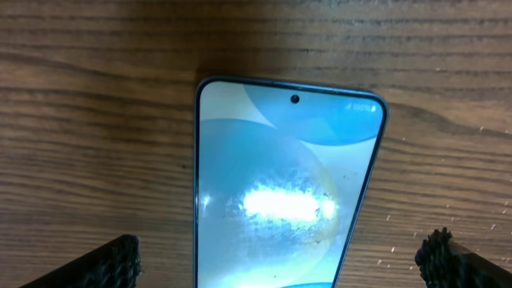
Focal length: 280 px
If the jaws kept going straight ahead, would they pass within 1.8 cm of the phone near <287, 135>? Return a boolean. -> False
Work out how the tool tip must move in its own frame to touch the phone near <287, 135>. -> Right 0.7 cm / up 2.9 cm / forward 3.4 cm
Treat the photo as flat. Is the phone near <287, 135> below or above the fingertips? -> Above
